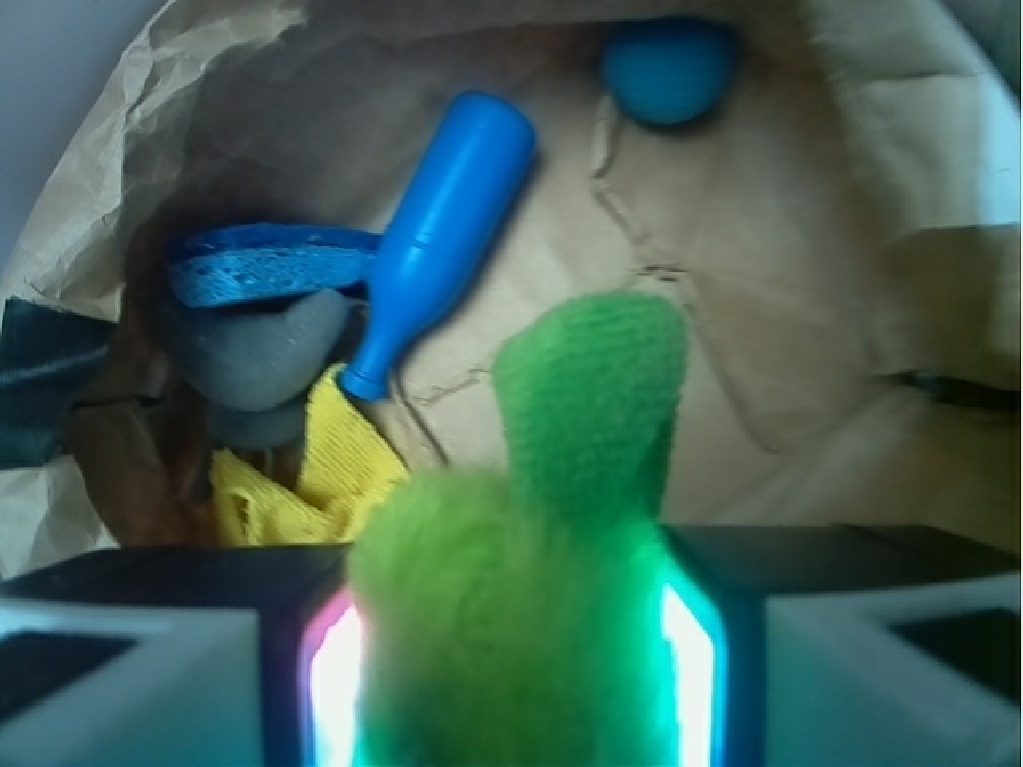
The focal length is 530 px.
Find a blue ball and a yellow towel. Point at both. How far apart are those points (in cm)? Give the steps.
Blue ball: at (667, 67), depth ~ 15.7 cm
Yellow towel: at (344, 464), depth ~ 18.6 cm
Gap across the image ~ 16.4 cm
Depth gap = 18.6 - 15.7 = 2.9 cm
Straight-line distance = sqrt(gap across the image**2 + depth gap**2) = sqrt(16.4**2 + 2.9**2) = 16.7 cm
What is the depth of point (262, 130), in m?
0.153
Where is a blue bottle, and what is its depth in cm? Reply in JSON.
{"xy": [440, 230], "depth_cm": 17.2}
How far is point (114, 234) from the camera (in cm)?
11.5
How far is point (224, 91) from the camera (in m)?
0.121
